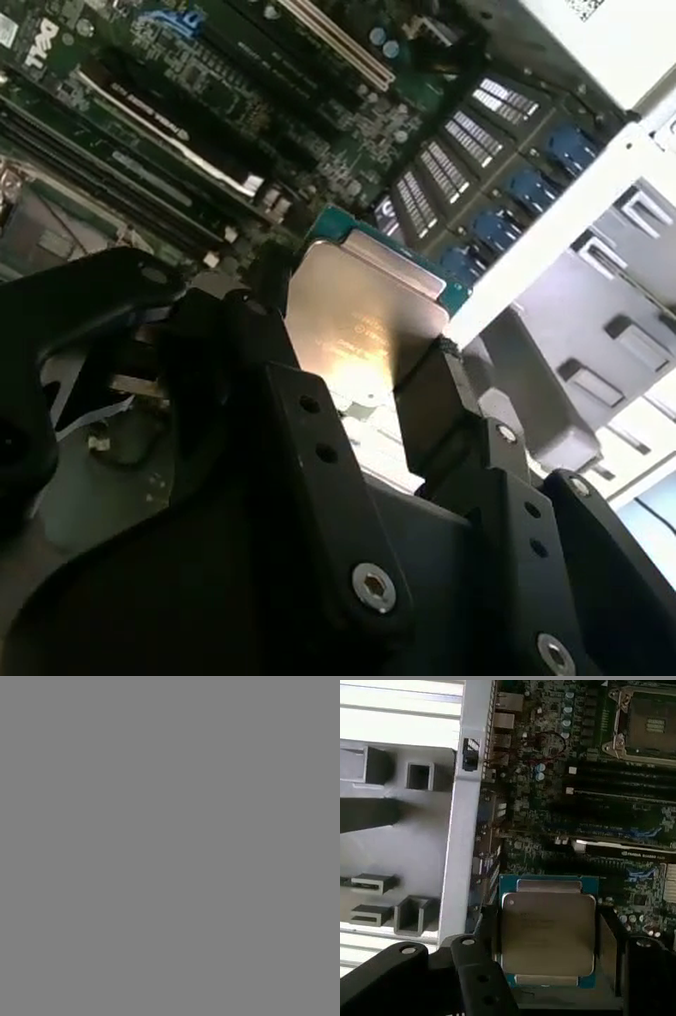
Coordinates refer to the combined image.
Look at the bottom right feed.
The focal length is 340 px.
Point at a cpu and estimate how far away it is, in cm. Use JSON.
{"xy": [546, 934], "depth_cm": 15.6}
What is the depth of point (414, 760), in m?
0.376
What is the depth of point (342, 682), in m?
0.381
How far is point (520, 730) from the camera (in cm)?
35.2
